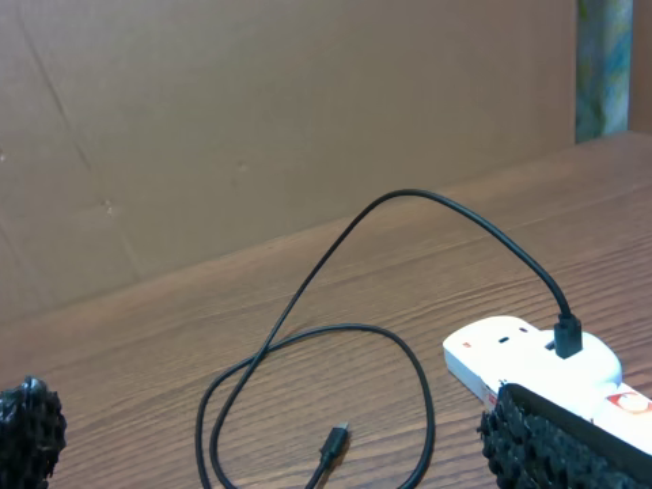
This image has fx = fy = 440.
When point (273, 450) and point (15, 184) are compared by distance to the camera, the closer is point (273, 450).
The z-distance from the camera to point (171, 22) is 51.1 centimetres.
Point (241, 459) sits 31.0 centimetres from the camera.
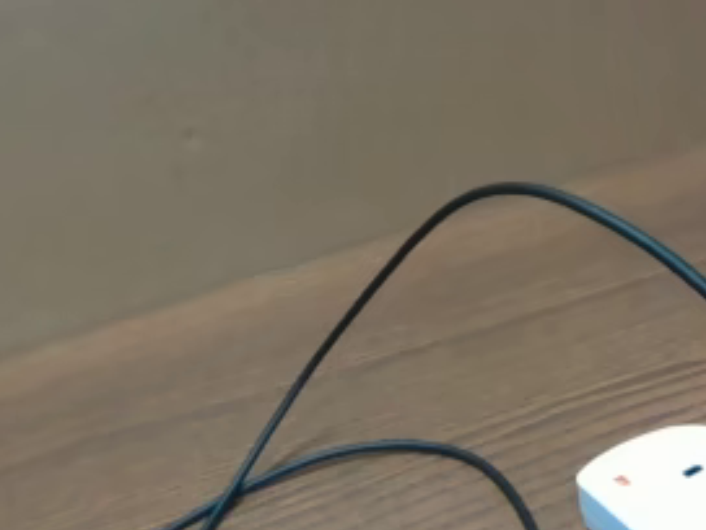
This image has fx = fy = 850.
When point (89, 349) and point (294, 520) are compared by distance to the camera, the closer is point (294, 520).
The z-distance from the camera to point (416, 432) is 42.0 centimetres.
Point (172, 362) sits 54.7 centimetres from the camera.
